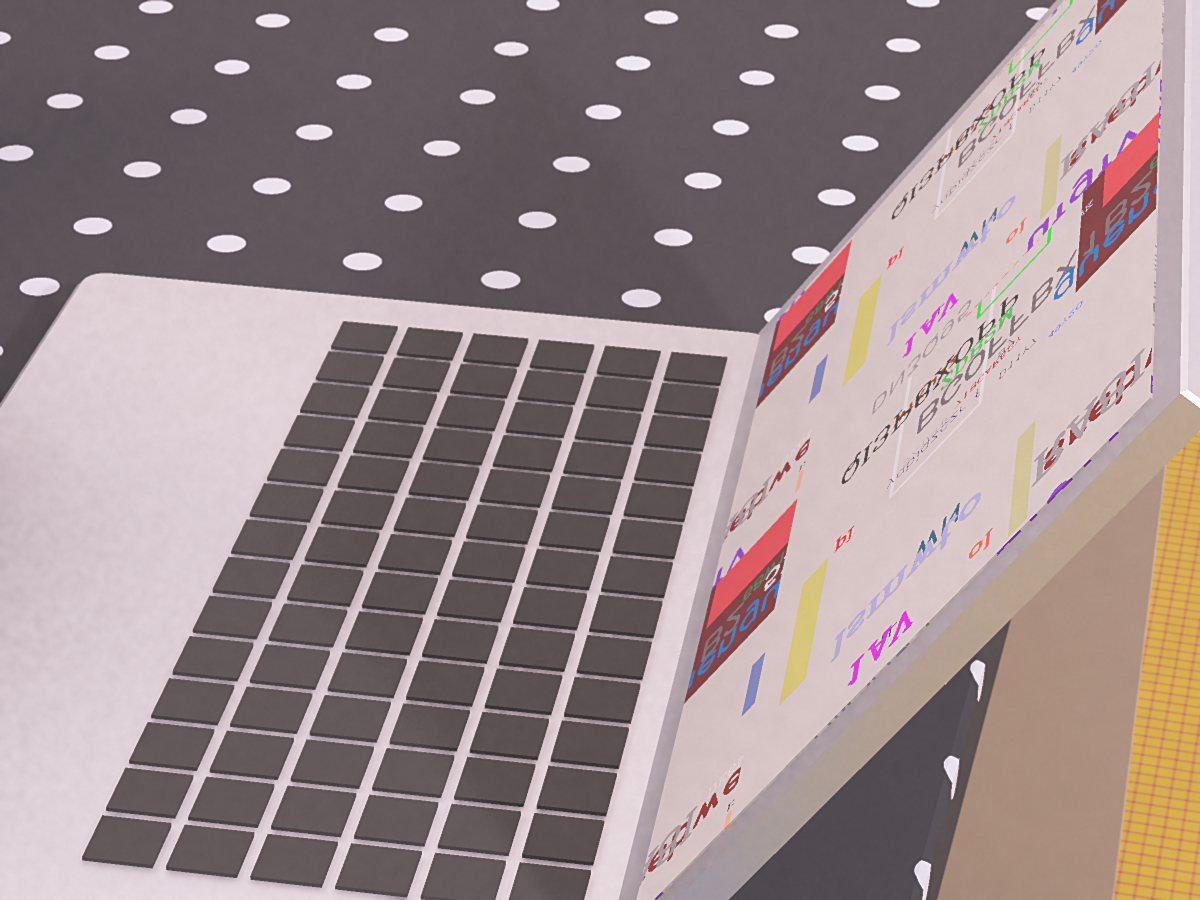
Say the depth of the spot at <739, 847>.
27.5 inches
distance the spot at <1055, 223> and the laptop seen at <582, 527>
6.5 inches
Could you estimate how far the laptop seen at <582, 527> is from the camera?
34.6 inches
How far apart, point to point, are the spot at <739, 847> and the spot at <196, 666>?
6.9 inches
